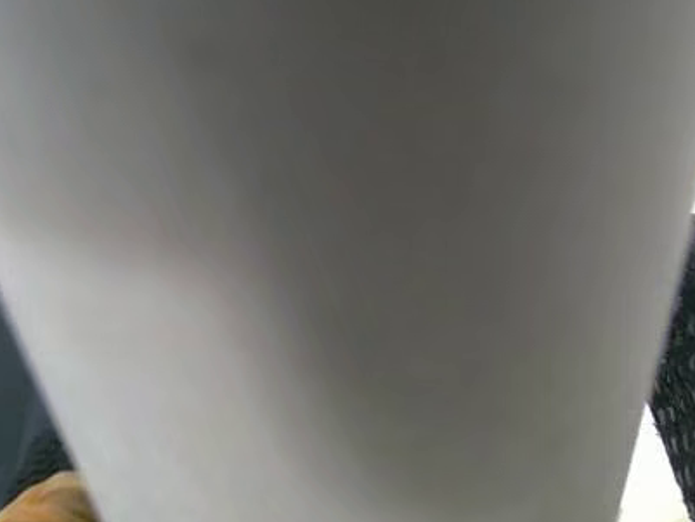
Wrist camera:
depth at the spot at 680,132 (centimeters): 6.0
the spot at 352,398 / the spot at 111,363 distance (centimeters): 2.2
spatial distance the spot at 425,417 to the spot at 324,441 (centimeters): 0.9
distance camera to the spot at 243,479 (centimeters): 6.7
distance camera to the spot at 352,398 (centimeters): 6.2
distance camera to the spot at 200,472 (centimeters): 6.8
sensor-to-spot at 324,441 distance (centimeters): 6.4
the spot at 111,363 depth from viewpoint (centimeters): 6.4
